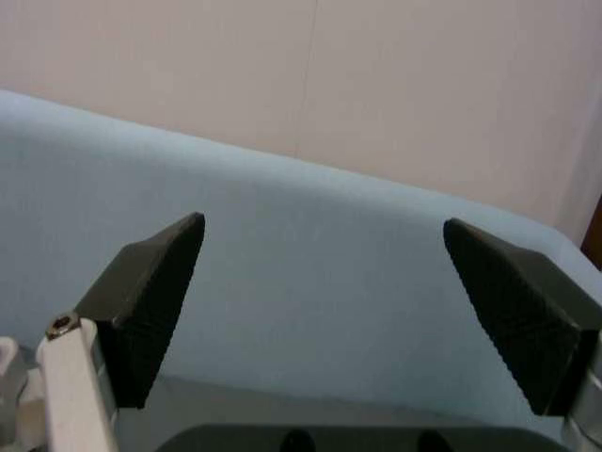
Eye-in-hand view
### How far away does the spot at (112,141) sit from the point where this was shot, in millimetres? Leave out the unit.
284

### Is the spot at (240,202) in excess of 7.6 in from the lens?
Yes

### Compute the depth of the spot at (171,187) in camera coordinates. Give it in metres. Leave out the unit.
0.288

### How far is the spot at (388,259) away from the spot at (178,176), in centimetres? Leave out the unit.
21.6

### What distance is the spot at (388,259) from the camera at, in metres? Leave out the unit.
0.314

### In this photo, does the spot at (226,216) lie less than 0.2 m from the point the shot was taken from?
No

